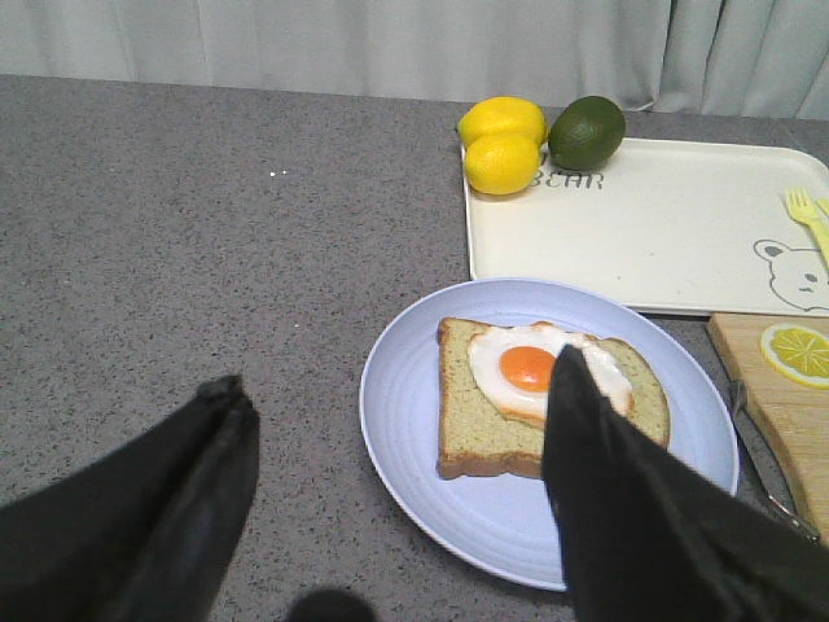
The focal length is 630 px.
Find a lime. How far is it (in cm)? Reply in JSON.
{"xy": [588, 132], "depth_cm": 60.7}
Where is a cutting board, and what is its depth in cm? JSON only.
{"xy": [790, 411], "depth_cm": 40.9}
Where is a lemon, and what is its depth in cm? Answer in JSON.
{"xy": [795, 349], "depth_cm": 44.6}
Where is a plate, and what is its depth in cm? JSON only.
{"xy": [494, 521], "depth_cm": 35.7}
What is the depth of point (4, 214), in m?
0.545
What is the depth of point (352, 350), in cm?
45.3
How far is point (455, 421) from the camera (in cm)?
38.2
